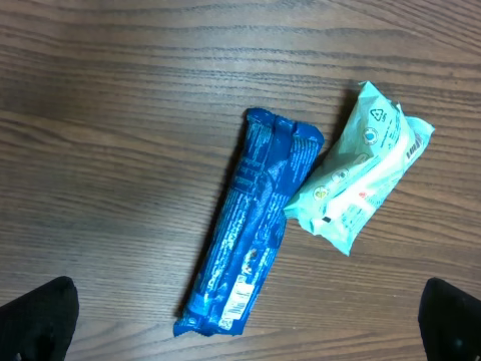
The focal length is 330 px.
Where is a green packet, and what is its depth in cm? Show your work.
Location: (337, 201)
Edge pixels: (319, 234), (400, 107)
Apparent size = sqrt((400 - 319)^2 + (234 - 107)^2) = 151 px
Real size: about 11.5 cm
Depth = focal length * real size / apparent size = 330 * 11.5 / 151 = 25.1 cm
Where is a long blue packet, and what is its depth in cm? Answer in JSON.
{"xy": [284, 141], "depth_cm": 23.6}
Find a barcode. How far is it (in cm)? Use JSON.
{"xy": [417, 144], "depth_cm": 25.0}
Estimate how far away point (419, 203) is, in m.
0.308
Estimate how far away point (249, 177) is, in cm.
23.7
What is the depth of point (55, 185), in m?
0.231
